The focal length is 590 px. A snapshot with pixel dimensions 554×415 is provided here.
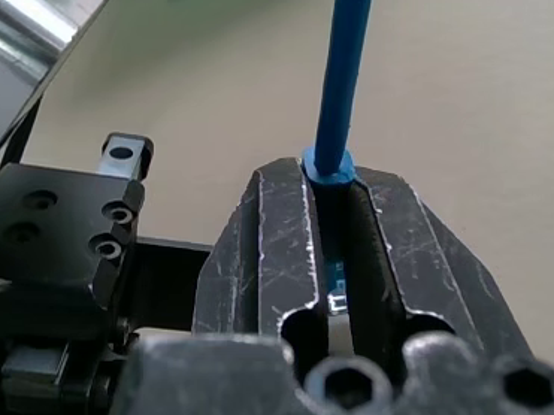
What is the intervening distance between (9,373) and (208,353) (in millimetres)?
58

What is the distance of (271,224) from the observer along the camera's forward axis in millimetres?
75

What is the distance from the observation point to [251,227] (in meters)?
0.077

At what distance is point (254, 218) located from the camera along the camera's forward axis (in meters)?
0.078

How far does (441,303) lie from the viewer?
0.210ft

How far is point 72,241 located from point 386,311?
0.057 meters

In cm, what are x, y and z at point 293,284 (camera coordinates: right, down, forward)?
(0.2, 0.8, 6.5)

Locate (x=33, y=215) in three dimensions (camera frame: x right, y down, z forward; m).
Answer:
(-0.042, 0.001, 0.102)

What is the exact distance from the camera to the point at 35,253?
95 millimetres

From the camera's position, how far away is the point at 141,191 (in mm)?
114

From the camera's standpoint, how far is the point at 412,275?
0.068 m

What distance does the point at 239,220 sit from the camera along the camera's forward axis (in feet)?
0.263

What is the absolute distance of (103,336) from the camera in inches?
3.72

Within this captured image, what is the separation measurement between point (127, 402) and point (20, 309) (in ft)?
0.179

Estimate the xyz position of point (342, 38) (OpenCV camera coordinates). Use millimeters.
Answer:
(8, -22, 75)

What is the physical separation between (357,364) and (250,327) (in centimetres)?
1.3
